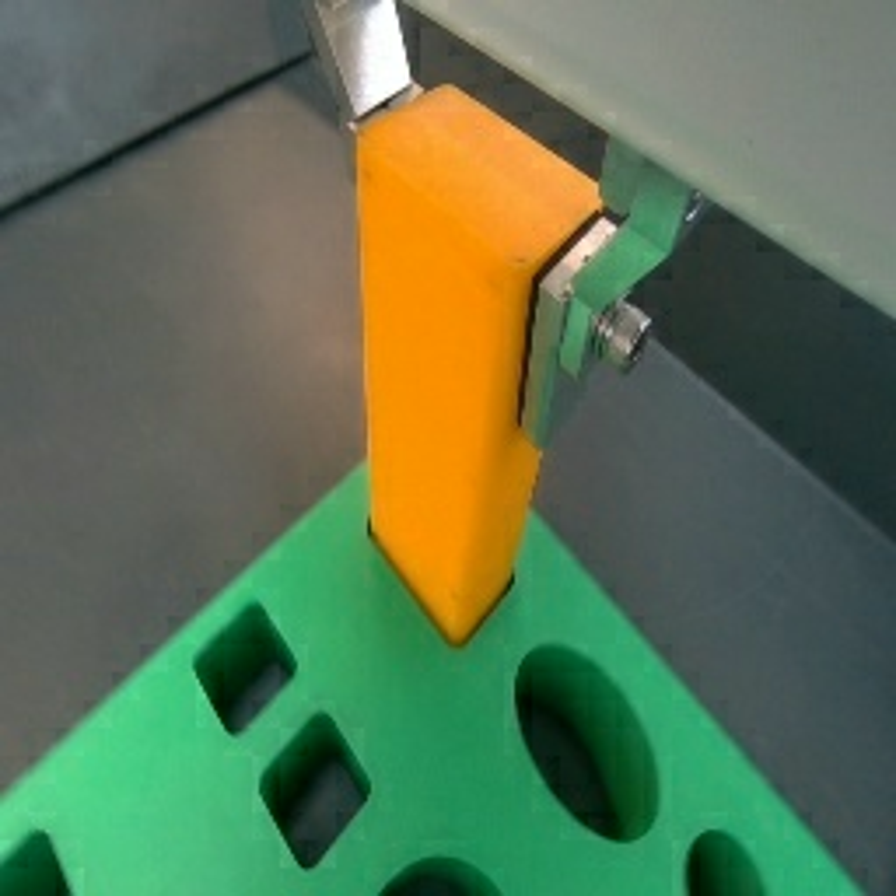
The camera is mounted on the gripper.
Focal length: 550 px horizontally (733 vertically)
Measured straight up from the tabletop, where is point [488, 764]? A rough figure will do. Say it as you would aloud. five centimetres
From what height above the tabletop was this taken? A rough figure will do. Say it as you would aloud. twenty-four centimetres
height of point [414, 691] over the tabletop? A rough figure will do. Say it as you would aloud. five centimetres
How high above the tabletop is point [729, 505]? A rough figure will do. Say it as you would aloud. zero centimetres
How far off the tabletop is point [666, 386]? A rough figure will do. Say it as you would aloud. zero centimetres
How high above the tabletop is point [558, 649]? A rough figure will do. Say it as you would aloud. five centimetres
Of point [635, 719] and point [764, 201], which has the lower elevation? point [635, 719]
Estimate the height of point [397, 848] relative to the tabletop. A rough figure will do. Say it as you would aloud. five centimetres
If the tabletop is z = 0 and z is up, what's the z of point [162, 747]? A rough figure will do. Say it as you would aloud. five centimetres
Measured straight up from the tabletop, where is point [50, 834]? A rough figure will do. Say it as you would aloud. five centimetres
